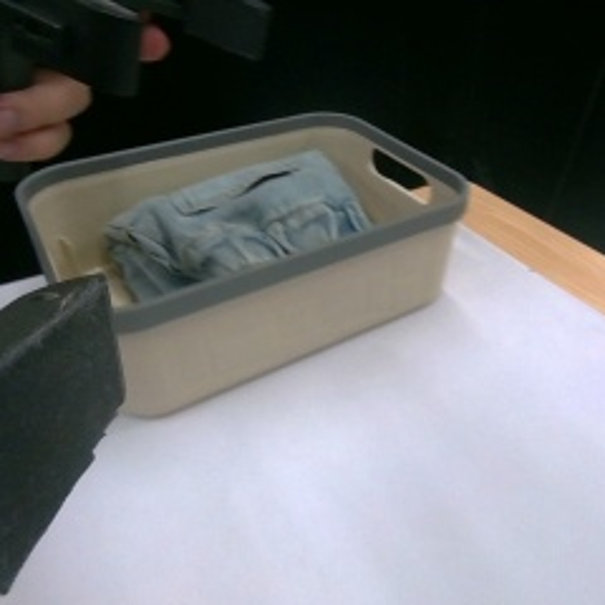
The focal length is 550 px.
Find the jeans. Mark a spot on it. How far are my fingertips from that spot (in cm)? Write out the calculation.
Where the fingertips would meet: at (395, 334), depth ≈ 11.2 cm
Jeans: at (273, 207), depth ≈ 37.8 cm
Forward = object depth - fingertip depth = 37.8 - 11.2 = 26.6 cm
Right of the fingertips ≈ -6.3 cm
Down from the fingertips ≈ -7.1 cm
Distance = sqrt(forward^2 + right^2 + down^2) = sqrt(26.6^2 + (-6.3)^2 + (-7.1)^2) = 28.2 cm
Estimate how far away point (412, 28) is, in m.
1.073
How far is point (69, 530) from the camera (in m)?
0.268
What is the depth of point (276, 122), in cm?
46.0
